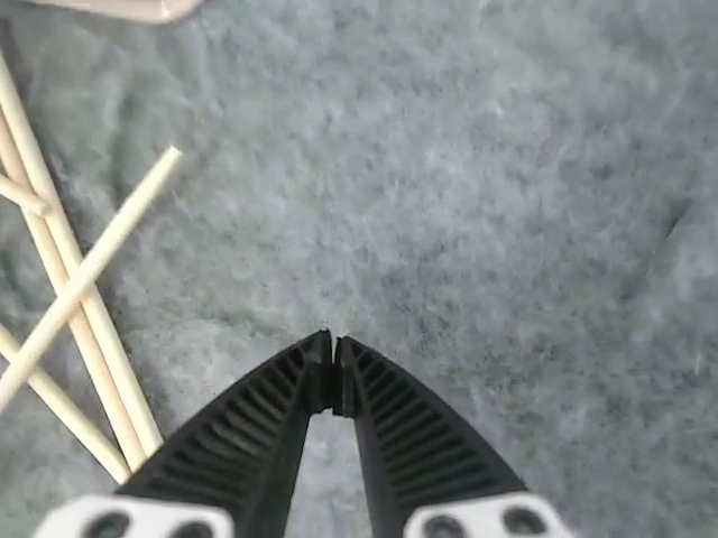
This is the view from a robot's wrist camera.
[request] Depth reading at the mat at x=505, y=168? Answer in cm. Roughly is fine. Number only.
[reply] 15
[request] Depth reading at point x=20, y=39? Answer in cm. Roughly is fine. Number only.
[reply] 17
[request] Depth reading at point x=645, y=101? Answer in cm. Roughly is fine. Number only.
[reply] 14
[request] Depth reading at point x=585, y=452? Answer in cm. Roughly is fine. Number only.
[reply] 14
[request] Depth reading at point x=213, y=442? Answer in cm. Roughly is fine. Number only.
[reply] 9
